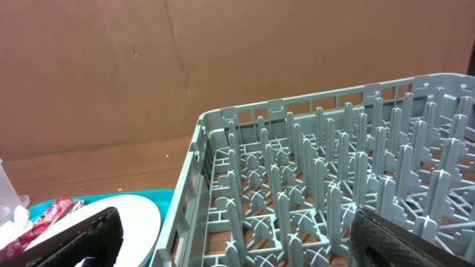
Query: Measuring x from the photo's centre, increasing to the left, is the red wrapper near 17,245's horizontal error negative or positive?
Result: positive
Query: Pushing the red wrapper near 17,245 rightward: does that bring it nearer the image centre?
Result: yes
